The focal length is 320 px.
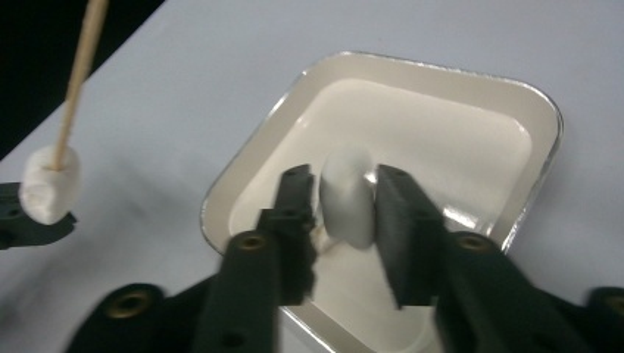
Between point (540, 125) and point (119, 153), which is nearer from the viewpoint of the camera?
point (540, 125)

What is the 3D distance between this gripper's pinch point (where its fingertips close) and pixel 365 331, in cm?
6.9

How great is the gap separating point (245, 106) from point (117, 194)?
0.128 meters

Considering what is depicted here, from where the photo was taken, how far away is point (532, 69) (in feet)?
0.574

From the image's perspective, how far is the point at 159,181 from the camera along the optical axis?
248 mm

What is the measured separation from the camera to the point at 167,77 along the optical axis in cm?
32.7

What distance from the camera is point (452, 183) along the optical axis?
15.8 centimetres

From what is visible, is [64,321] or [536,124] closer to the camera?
[536,124]

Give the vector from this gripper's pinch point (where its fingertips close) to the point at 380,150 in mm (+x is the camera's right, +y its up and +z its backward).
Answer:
(31, 21, -71)

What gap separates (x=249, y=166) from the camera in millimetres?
205

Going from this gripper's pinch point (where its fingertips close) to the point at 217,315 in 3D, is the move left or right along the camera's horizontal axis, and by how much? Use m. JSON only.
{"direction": "left", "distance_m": 0.024}

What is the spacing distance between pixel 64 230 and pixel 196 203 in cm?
9.0

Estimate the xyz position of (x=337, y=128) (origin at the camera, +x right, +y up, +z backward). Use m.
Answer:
(0.017, 0.030, -0.204)

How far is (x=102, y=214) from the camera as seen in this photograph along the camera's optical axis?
0.255 m

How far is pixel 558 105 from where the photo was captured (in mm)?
160

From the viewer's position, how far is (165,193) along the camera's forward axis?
9.37 inches

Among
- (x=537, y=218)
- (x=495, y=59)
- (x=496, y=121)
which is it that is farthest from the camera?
(x=495, y=59)

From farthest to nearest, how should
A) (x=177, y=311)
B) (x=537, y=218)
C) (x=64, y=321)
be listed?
(x=64, y=321)
(x=537, y=218)
(x=177, y=311)

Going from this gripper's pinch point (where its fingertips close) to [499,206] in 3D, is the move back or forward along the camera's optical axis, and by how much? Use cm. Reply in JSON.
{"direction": "forward", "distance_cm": 3.2}

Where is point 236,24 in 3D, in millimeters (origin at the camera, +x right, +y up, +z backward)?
(-78, 157, -329)

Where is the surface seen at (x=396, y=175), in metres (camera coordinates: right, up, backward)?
(0.026, 0.000, -0.096)

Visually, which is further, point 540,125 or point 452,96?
point 452,96

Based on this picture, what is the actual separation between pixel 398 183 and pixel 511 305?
4.4 centimetres

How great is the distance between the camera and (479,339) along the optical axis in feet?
0.161

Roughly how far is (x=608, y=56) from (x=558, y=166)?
0.071 metres

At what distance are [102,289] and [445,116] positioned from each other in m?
0.245

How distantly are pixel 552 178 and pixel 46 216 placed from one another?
207mm
